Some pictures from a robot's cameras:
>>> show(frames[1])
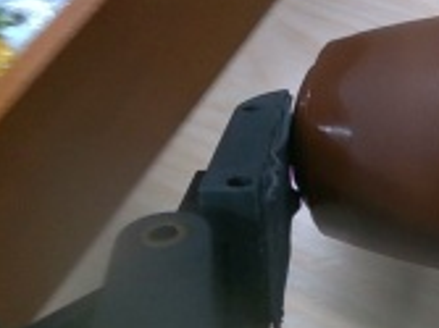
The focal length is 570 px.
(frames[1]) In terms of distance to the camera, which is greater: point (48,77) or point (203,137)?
point (203,137)
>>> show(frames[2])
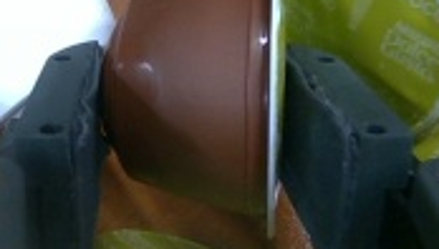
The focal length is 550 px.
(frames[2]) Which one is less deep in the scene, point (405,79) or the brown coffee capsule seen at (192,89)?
the brown coffee capsule seen at (192,89)
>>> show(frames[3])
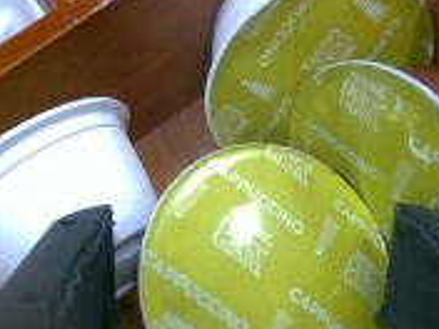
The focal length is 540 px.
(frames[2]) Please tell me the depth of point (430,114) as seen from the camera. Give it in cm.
10.1 centimeters
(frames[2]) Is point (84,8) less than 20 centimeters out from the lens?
yes
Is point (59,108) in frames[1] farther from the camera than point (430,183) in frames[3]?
yes
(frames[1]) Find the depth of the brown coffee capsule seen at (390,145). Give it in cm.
8.2 centimeters
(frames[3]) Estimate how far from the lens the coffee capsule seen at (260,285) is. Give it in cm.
9.1 centimeters
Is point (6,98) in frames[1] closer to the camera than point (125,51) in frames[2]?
no
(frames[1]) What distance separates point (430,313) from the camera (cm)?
12.5 centimeters
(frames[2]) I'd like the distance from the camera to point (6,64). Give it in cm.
10.2 centimeters
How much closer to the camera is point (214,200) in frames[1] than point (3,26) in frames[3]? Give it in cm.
5.7 centimeters
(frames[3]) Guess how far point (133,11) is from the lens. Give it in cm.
12.2 centimeters
